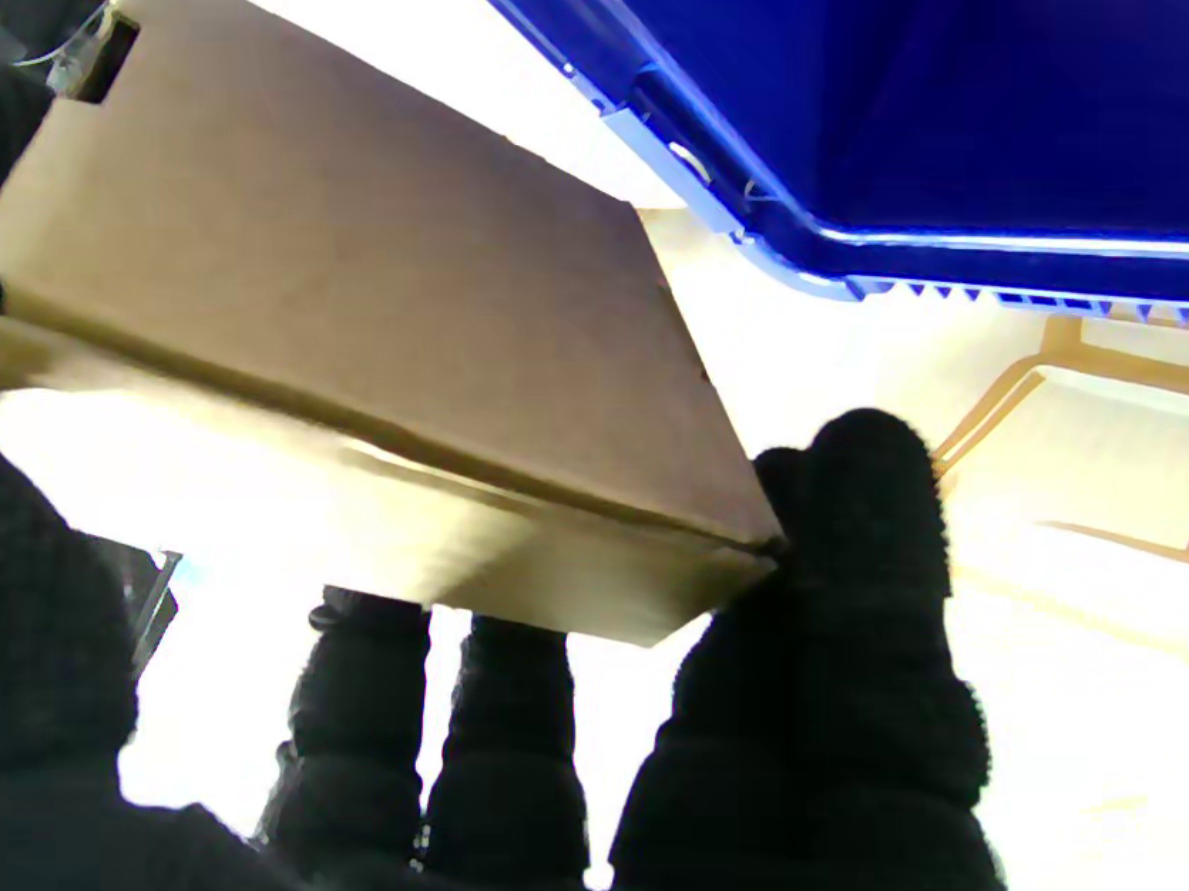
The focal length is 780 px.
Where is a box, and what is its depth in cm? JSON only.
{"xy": [329, 313], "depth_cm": 9.0}
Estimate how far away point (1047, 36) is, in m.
0.246
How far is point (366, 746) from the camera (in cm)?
12.3
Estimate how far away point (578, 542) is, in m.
0.097
